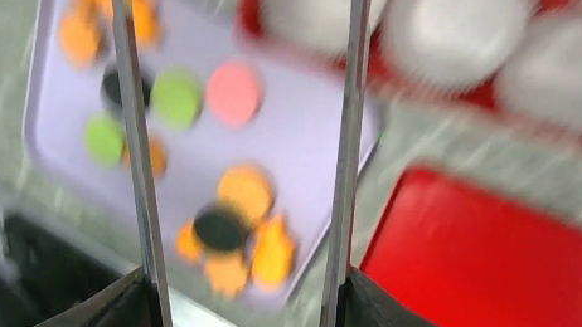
the lilac plastic tray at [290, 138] offset left or right of the gripper: Right 23 millimetres.
the pink disc at [234, 91] left-right relation to gripper: Left.
the orange cookie at [246, 189] left/right from fingers: Left 12 millimetres.
the black disc at [223, 233] offset from gripper (L/R): Left 30 millimetres.
depth of the orange cookie at [246, 189]: 401 millimetres.
the lilac plastic tray depth along approach from the jaw tips: 207 millimetres.
